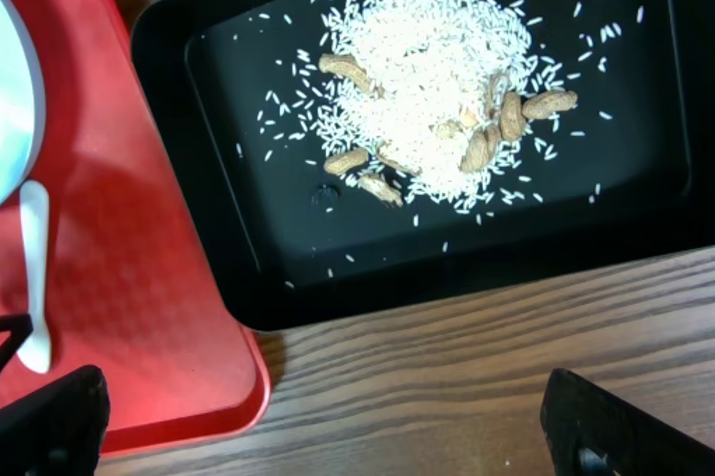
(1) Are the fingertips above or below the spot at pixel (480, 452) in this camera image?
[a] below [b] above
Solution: b
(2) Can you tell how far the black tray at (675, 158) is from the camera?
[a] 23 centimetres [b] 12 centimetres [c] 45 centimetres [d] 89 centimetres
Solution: a
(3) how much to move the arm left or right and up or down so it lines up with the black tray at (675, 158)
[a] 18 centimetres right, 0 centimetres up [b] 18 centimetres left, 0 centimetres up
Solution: a
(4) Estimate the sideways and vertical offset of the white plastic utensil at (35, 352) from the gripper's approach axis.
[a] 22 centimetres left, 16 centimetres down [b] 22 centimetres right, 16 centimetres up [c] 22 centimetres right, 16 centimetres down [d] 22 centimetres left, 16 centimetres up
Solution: a
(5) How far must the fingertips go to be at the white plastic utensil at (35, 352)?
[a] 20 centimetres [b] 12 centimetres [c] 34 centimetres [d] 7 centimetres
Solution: c
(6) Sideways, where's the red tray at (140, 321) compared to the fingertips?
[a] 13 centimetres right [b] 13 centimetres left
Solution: b
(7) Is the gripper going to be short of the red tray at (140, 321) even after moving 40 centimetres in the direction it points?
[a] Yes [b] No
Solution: b
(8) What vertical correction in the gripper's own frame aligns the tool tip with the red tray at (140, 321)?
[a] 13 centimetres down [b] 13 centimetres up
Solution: a
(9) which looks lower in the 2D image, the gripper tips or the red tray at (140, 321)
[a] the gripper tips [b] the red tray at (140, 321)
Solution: a
